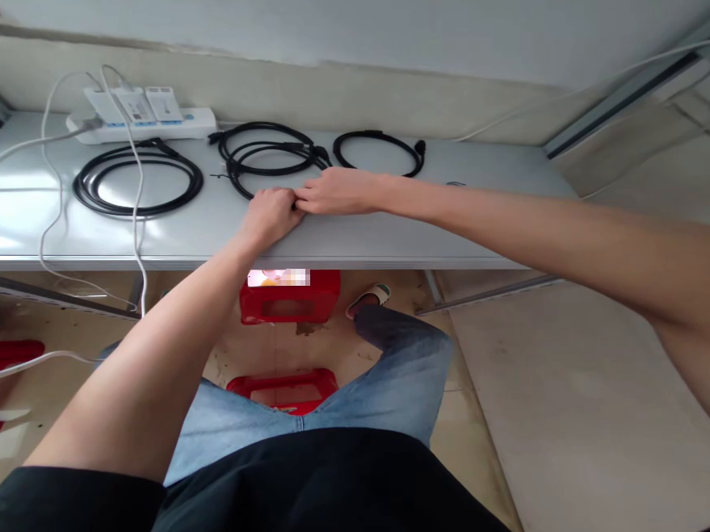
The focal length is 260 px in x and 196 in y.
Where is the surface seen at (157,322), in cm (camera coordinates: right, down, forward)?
(-13.9, 5.4, 15.9)

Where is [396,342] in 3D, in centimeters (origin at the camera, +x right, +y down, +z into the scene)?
(9.8, 25.2, 66.1)

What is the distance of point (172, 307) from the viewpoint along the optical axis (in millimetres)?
174

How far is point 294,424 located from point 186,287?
429 mm

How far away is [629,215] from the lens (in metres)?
0.18

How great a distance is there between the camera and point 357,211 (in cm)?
32.1

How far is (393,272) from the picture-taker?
1206 mm

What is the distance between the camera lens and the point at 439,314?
1197 mm

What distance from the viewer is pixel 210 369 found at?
0.86 m

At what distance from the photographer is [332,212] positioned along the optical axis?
1.077 feet

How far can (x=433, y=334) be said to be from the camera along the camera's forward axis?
0.65m

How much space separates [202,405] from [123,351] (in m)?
0.41

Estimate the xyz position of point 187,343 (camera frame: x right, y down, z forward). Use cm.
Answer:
(-11.7, 7.2, 16.1)

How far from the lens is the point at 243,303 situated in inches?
29.84
